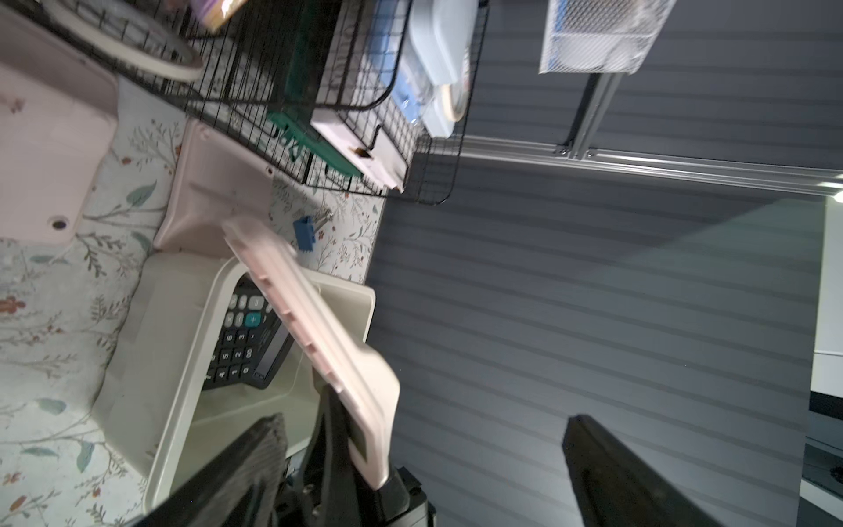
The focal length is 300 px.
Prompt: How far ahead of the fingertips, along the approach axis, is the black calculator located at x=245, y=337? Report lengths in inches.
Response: 9.8

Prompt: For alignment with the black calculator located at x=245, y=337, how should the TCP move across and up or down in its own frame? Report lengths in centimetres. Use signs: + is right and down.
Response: [-23.4, 17.4]

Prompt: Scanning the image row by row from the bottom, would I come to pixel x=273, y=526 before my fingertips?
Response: yes

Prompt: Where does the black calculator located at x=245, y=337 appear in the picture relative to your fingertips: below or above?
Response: above

